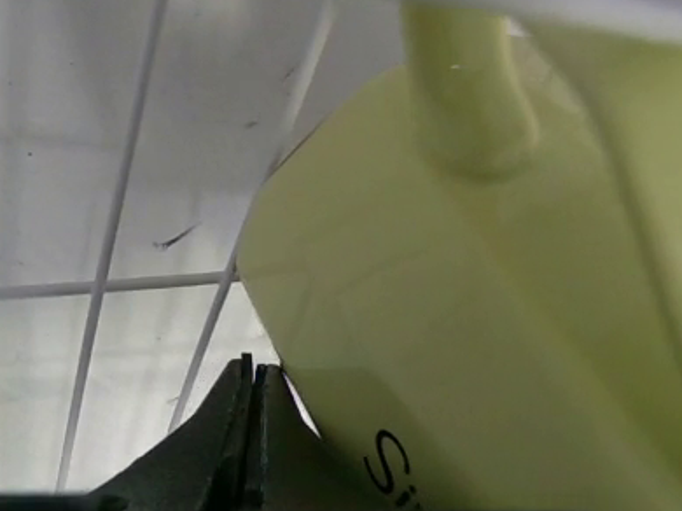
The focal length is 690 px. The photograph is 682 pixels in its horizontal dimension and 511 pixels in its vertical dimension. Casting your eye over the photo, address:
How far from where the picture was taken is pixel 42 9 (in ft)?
0.426

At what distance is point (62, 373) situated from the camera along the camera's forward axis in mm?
205

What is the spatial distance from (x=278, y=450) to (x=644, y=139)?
0.058 meters

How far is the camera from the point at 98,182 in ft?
0.534

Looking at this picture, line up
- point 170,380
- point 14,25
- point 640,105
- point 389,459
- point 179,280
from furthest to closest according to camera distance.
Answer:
point 170,380 → point 179,280 → point 14,25 → point 389,459 → point 640,105

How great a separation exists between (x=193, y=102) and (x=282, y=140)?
29 mm

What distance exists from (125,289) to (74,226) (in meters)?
0.029

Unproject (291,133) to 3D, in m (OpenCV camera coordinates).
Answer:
(-0.013, -0.031, 0.179)

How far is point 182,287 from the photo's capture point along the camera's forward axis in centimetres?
20.2

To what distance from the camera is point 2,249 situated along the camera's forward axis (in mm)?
163

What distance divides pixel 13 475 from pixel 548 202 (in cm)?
21.8

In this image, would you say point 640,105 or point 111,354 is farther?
point 111,354

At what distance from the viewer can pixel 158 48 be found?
0.478 feet

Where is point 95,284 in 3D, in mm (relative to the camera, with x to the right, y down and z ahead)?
(-68, 8, 185)

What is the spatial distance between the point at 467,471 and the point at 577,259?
0.100 feet

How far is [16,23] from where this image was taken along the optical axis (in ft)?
0.424

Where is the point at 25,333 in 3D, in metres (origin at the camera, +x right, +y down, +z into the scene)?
(-0.089, 0.022, 0.186)

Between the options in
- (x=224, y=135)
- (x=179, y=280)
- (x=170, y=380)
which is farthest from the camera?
(x=170, y=380)

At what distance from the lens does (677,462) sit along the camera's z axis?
7.8 centimetres

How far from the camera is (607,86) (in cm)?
7.5

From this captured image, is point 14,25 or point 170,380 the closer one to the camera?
point 14,25

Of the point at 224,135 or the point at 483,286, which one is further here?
the point at 224,135

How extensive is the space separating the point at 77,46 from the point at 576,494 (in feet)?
0.399
